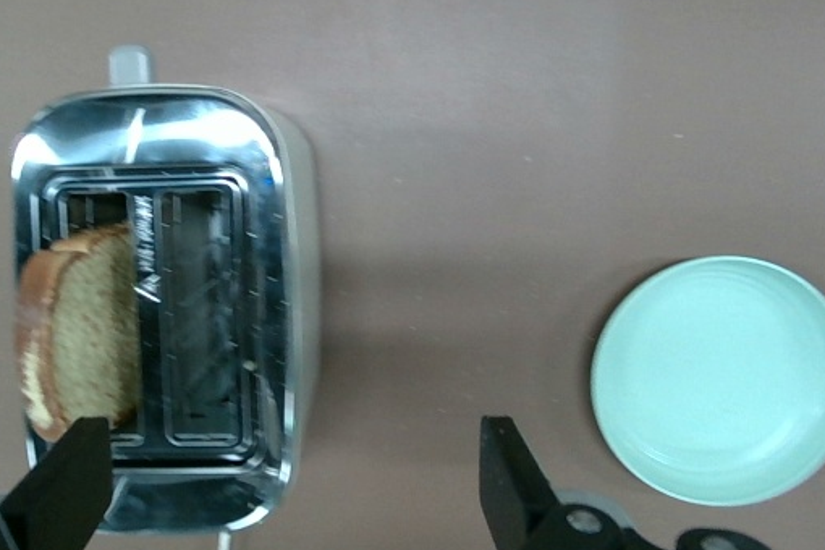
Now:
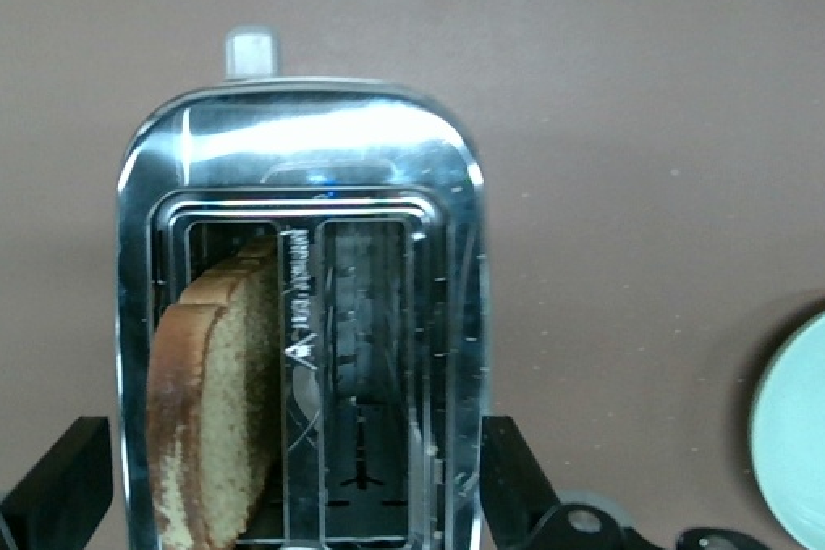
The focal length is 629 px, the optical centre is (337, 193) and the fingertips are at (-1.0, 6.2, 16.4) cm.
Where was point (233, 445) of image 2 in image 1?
[96, 359]
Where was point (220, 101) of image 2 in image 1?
[85, 102]
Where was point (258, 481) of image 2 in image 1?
[131, 395]
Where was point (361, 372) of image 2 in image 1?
[211, 312]
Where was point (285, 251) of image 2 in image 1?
[133, 213]
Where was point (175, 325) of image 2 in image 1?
[38, 262]
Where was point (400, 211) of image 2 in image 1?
[217, 182]
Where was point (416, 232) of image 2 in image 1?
[230, 198]
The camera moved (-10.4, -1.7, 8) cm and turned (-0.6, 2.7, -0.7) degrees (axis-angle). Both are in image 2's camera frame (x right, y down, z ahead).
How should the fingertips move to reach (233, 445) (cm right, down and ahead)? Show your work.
In image 1: (96, 359)
Lens distortion: small
Corrected for the turn = (96, 359) rotated by (0.6, -2.7, 0.7) degrees = (60, 352)
Shift in x = 60 − 233 = -173 px
Pixels from centre = 60 − 337 = -277 px
Depth = (focal length × move right − pixels from centre × move ahead) ÷ shift = (629 × (-10.4) − (-277) × 8) ÷ (-173) = (-6541.6 − (-2216)) ÷ (-173) = -4325.6 ÷ (-173) = 25.0 cm
Right of the camera = (x − centre x) × depth ÷ focal length = (233 − 337) × 25.0 ÷ 629 = -4.1 cm
Down from the camera = (y − centre y) × depth ÷ focal length = (445 − 193) × 25.0 ÷ 629 = 10.0 cm
From the fingertips = (right, down, depth) − fingertips = (-4.1, 10.0, 25.0) − (-1.0, 6.2, 16.4) = (-3.1, 3.8, 8.6) cm
Between the fingers? no
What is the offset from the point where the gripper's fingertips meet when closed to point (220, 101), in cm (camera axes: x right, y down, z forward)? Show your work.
In image 1: (85, 102)
Lens distortion: small
Corrected for the turn = (85, 102) rotated by (0.6, -2.7, 0.7) degrees = (51, 90)
Shift in x = 51 − 220 = -169 px
Pixels from centre = 51 − 337 = -286 px
Depth = (focal length × move right − pixels from centre × move ahead) ÷ shift = (629 × (-10.4) − (-286) × 8) ÷ (-169) = (-6541.6 − (-2288)) ÷ (-169) = -4253.6 ÷ (-169) = 25.2 cm
Right of the camera = (x − centre x) × depth ÷ focal length = (220 − 337) × 25.2 ÷ 629 = -4.7 cm
Down from the camera = (y − centre y) × depth ÷ focal length = (101 − 193) × 25.2 ÷ 629 = -3.7 cm
From the fingertips = (right, down, depth) − fingertips = (-4.7, -3.7, 25.2) − (-1.0, 6.2, 16.4) = (-3.7, -9.9, 8.8) cm
Between the fingers? no
